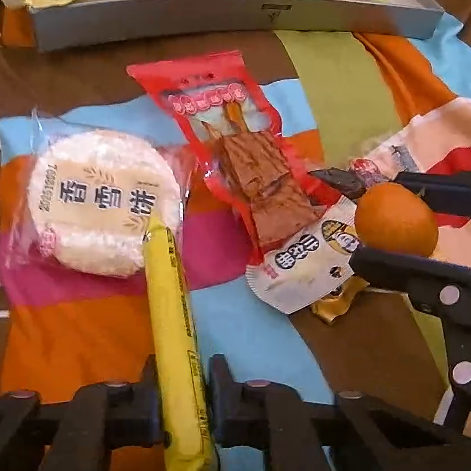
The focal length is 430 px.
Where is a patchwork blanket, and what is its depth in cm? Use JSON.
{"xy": [343, 98], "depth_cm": 26.3}
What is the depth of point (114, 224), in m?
0.188
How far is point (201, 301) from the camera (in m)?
0.197
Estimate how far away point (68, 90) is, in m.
0.246
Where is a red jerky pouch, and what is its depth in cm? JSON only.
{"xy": [240, 150], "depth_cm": 22.2}
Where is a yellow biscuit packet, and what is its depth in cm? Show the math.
Position in the image: (177, 344)
Edge pixels: (153, 344), (196, 338)
Size in the image = √((196 - 153)² + (344 - 338)²) = 43 px
Real size ≈ 1.3 cm
Distance from the camera = focal length · real size / size in the image = 430 · 1.3 / 43 = 13.0 cm
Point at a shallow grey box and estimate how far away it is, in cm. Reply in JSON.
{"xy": [240, 21], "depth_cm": 26.1}
